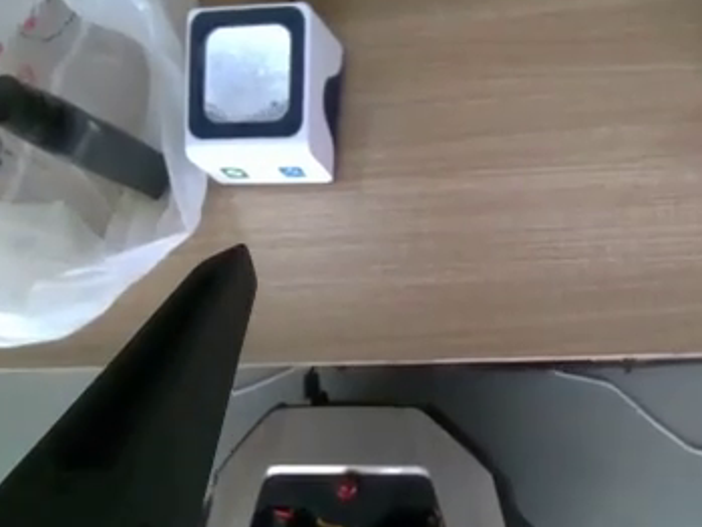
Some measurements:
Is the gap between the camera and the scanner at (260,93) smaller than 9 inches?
nope
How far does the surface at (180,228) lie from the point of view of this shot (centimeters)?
48.9 centimeters
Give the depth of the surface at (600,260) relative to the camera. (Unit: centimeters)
43.6 centimeters
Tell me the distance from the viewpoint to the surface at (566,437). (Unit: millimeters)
1098 millimeters
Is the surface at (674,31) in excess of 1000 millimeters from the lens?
nope
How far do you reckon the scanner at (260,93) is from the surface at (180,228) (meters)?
0.110 meters
